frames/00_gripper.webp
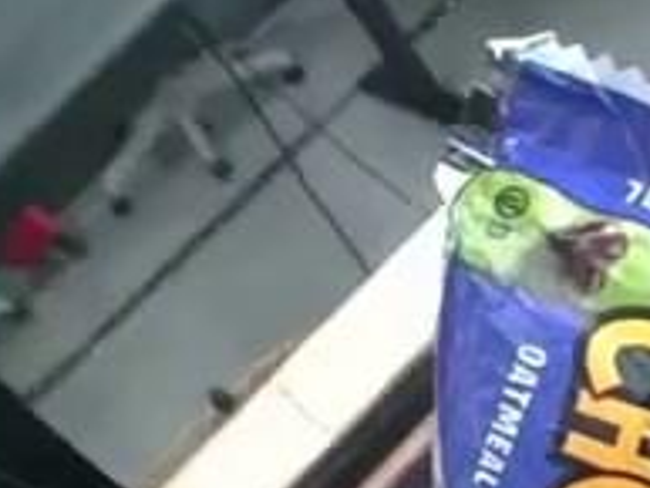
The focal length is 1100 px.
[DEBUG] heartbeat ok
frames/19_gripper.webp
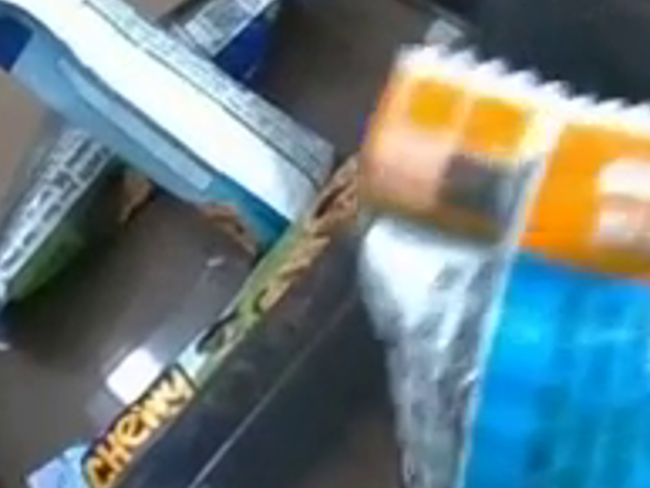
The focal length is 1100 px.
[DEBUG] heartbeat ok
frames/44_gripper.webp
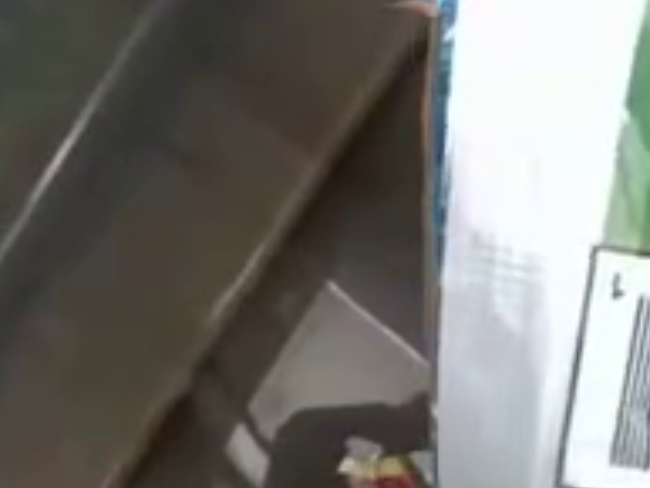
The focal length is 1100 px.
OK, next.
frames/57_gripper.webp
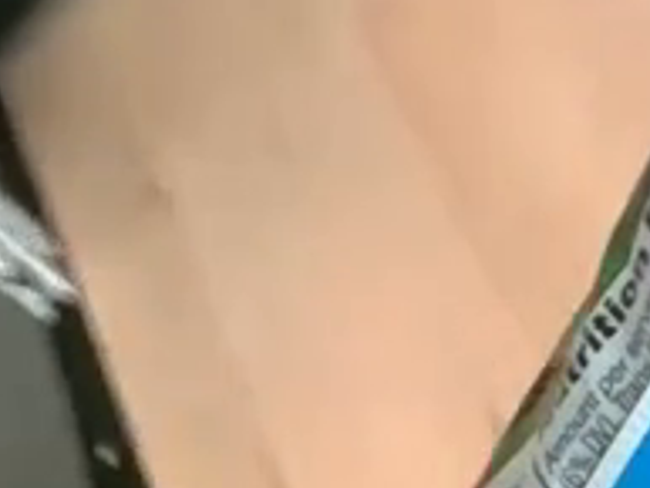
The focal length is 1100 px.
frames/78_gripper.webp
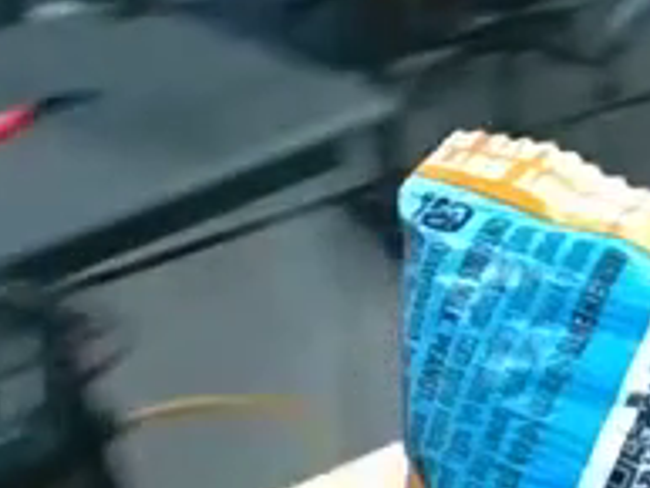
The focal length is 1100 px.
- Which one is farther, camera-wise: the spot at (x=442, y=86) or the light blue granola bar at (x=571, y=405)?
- The spot at (x=442, y=86).
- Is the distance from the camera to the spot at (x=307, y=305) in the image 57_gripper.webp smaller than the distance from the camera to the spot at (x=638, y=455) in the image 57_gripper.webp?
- No.
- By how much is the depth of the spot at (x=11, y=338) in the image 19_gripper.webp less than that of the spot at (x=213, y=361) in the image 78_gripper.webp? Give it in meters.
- 2.24 m.
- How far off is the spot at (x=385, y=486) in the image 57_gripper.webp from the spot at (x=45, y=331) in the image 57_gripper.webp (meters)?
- About 0.16 m.
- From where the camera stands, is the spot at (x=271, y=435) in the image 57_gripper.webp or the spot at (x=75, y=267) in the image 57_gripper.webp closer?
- The spot at (x=271, y=435) in the image 57_gripper.webp.
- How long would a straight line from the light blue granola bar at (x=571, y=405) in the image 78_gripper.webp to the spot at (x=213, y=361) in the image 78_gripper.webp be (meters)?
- About 2.49 m.
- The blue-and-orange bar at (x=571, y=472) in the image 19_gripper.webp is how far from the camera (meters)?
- About 0.08 m.
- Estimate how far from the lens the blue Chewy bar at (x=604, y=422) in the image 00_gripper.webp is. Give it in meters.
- About 0.08 m.
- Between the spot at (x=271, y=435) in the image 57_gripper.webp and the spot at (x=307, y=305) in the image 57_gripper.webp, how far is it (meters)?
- About 0.04 m.
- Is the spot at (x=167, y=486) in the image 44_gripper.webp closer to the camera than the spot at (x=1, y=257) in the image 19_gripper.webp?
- Yes.
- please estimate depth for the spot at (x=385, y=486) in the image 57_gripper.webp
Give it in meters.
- About 0.30 m.
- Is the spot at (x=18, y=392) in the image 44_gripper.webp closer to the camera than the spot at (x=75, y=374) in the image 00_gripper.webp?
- Yes.
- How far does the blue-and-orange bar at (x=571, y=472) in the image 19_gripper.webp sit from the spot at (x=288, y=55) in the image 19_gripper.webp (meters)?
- About 0.25 m.
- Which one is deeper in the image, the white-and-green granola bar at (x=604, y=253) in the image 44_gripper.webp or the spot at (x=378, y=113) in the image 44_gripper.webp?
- The spot at (x=378, y=113) in the image 44_gripper.webp.
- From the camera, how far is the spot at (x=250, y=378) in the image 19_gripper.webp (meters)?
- About 0.22 m.
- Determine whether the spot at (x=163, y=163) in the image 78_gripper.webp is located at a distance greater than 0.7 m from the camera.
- Yes.
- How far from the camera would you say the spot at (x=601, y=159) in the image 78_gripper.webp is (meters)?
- About 3.17 m.
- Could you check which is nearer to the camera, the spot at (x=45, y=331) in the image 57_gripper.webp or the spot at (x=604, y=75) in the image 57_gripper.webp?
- The spot at (x=604, y=75) in the image 57_gripper.webp.
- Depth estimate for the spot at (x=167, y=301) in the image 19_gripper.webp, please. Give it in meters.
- About 0.30 m.
